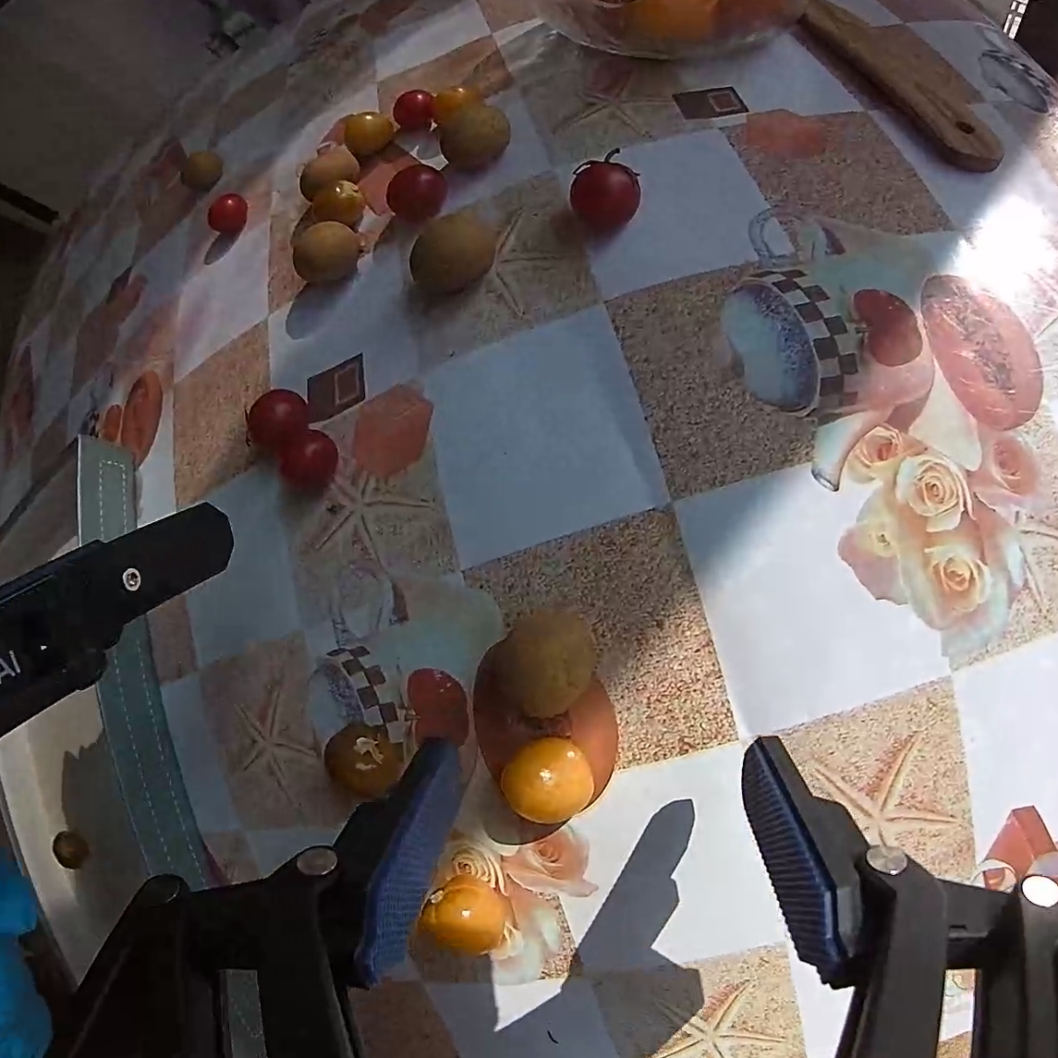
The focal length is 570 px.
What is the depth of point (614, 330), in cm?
15.3
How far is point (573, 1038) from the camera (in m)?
0.153
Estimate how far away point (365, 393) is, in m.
0.170
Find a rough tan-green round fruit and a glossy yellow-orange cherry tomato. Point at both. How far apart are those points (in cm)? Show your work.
Rough tan-green round fruit: pixel (546, 663), depth: about 13.5 cm
Glossy yellow-orange cherry tomato: pixel (546, 777), depth: about 13.7 cm
Gap across the image: about 2.9 cm
Depth gap = 13.7 - 13.5 = 0.2 cm
Straight-line distance = sqrt(gap across the image^2 + depth gap^2) = sqrt(2.9^2 + 0.2^2) = 2.9 cm
